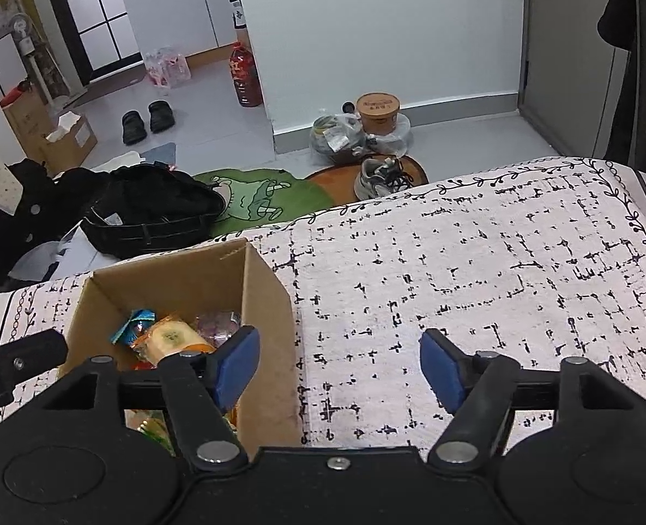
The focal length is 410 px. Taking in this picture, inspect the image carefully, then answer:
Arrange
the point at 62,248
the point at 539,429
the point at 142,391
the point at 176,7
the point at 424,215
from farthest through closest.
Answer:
the point at 176,7
the point at 62,248
the point at 424,215
the point at 539,429
the point at 142,391

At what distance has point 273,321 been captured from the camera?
0.28 m

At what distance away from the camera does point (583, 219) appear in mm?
338

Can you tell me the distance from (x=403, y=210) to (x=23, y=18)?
304.5 cm

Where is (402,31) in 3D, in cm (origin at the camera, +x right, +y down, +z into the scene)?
(24.6, -72.2, 111.2)

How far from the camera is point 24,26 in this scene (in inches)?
73.00

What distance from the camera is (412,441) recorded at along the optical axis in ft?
0.85

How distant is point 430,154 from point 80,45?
8.888 feet

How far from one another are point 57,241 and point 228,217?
1.905ft

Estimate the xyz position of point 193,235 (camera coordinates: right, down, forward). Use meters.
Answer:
(-0.341, -0.067, 1.033)

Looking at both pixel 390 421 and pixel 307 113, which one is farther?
pixel 307 113

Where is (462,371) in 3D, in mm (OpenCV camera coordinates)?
(32, 26, 90)

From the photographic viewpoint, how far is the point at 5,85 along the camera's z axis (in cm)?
177.7

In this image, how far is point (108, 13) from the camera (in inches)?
86.22

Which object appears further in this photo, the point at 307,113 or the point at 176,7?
the point at 176,7

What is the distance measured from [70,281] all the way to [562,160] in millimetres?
607

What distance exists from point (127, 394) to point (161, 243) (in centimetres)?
94.9

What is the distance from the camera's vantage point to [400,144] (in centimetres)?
120.3

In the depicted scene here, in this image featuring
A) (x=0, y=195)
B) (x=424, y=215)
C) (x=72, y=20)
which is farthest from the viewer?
(x=72, y=20)

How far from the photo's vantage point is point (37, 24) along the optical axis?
1992 mm

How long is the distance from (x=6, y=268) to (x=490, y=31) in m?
1.82

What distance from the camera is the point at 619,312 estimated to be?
0.27 meters

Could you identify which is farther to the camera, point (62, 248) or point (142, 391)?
point (62, 248)
